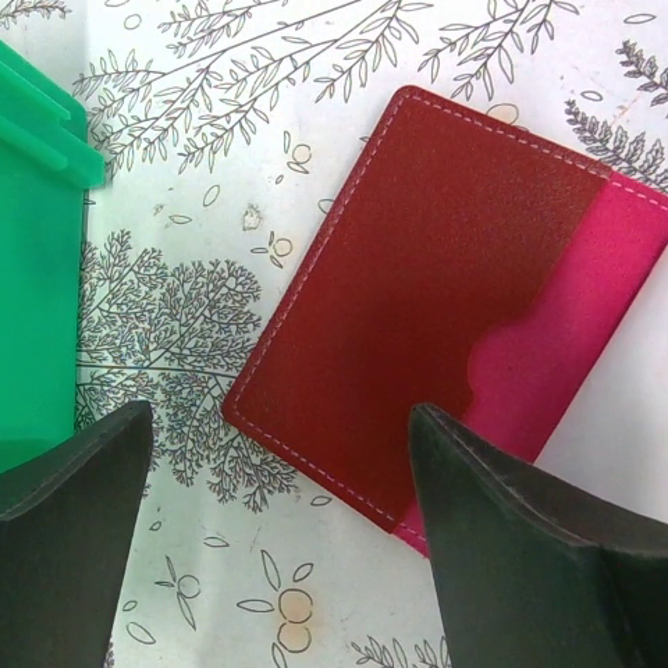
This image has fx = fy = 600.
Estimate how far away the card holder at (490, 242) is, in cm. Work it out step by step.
True span ~ 10.5 cm
Edge pixels: (343, 498), (550, 144)
Span in pixels = sqrt((550 - 343)**2 + (498 - 144)**2) = 410 px
Distance = focal length * true span / span in pixels = 600 * 10.5 / 410 = 15.4 cm
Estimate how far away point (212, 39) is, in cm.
19.2
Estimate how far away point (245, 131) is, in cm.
18.4
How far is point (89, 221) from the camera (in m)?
0.20
